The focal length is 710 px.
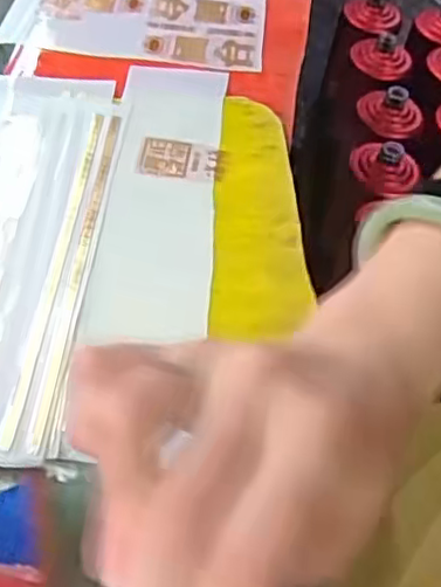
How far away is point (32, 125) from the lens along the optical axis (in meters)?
0.475

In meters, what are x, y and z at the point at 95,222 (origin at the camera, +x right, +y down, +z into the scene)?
(-0.076, -0.043, 0.427)

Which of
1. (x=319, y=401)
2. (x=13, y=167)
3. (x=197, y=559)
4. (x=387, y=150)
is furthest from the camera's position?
(x=387, y=150)

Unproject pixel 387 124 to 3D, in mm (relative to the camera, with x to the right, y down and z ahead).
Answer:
(206, -209, 876)

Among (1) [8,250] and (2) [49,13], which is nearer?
(1) [8,250]

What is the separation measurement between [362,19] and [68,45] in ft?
1.942

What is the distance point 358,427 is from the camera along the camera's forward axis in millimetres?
210

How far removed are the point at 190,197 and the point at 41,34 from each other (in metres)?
0.217

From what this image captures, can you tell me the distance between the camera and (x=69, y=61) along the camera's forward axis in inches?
20.20

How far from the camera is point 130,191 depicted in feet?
1.449

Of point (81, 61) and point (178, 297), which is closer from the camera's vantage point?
point (178, 297)

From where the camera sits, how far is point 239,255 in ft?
1.373

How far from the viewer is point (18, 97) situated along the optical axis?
486mm

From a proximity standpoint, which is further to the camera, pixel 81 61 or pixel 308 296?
pixel 81 61

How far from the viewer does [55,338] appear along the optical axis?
1.267 feet

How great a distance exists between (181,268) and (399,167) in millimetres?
466

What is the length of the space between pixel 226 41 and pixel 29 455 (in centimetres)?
35.3

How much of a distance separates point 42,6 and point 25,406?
36.4cm

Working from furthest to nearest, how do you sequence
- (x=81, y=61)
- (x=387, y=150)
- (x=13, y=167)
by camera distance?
1. (x=387, y=150)
2. (x=81, y=61)
3. (x=13, y=167)

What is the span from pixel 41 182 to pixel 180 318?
0.135 metres

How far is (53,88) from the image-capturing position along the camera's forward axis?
0.491 m

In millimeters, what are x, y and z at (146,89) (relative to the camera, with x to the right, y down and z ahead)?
(-53, -147, 496)

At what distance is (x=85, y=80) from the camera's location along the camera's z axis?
49.8 cm
